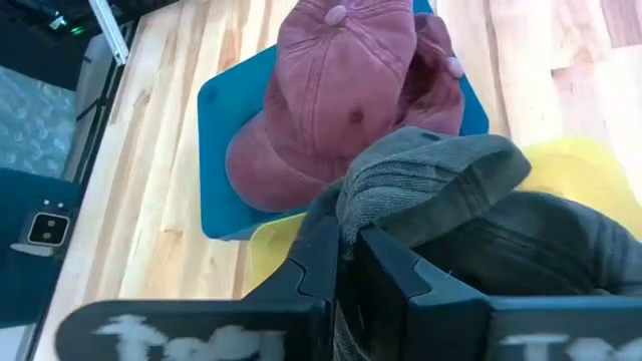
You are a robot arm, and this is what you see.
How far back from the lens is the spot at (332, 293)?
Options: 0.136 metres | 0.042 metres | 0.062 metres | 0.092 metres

0.062 metres

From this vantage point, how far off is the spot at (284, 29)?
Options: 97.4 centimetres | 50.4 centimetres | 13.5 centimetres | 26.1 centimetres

26.1 centimetres

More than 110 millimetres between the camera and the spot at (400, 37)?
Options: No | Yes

Yes

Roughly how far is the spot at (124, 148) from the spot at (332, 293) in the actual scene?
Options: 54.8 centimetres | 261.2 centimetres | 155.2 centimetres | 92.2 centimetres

54.8 centimetres

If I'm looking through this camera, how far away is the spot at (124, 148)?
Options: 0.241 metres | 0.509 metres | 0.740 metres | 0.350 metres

0.509 metres

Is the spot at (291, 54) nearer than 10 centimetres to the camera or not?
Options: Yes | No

No

